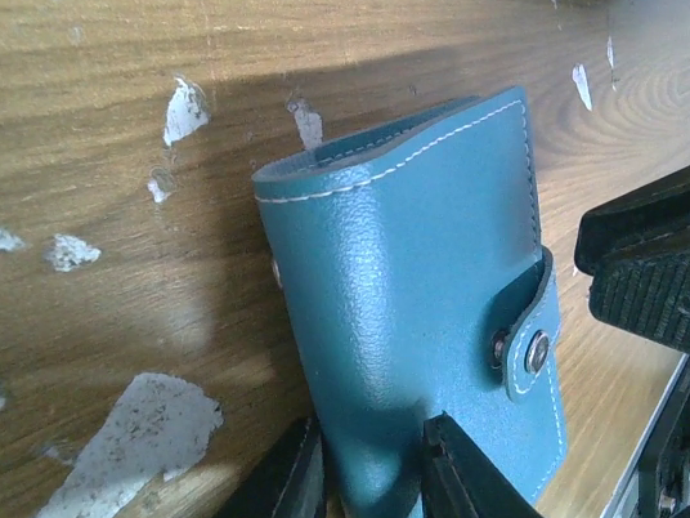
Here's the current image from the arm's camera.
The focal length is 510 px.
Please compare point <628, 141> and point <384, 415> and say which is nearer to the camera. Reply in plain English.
That would be point <384, 415>.
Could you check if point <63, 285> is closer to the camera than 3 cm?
No
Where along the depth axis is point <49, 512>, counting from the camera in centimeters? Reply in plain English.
About 6.6 cm.
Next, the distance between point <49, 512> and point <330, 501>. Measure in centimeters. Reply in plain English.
approx 5.3 cm
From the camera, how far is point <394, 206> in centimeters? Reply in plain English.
7.5 cm from the camera.
